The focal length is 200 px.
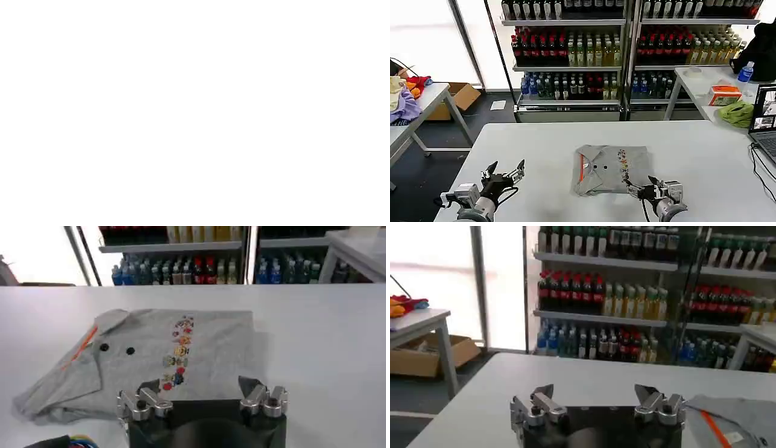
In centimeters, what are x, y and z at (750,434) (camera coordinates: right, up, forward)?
(31.9, -18.2, 37.9)

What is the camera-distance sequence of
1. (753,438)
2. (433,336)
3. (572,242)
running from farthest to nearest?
(433,336) → (572,242) → (753,438)

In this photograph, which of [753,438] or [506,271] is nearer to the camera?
[753,438]

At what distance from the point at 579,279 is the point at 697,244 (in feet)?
2.256

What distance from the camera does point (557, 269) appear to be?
1.540 meters

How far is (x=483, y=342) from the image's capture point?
2079 millimetres

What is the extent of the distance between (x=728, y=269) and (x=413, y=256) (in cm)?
259.0

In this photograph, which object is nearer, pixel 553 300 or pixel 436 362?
pixel 553 300

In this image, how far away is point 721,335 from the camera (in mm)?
1530

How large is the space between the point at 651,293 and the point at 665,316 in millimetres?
185

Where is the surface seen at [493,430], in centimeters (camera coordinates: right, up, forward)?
(-15.5, -15.7, 34.0)

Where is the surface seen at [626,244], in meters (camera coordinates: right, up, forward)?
(0.264, 0.578, 1.212)

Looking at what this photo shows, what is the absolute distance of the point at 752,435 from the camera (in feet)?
1.230

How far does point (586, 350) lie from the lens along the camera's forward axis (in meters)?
1.431

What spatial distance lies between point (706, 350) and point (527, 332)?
1251 mm

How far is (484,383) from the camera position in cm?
45.7

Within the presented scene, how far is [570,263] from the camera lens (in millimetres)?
1517

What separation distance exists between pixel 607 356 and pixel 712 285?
942 millimetres

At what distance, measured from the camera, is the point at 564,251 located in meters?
1.225

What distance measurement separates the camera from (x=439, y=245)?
1.812 meters

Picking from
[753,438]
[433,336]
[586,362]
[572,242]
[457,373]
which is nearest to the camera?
[753,438]

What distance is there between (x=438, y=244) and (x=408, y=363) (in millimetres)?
1088

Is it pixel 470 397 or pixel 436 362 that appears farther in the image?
pixel 436 362
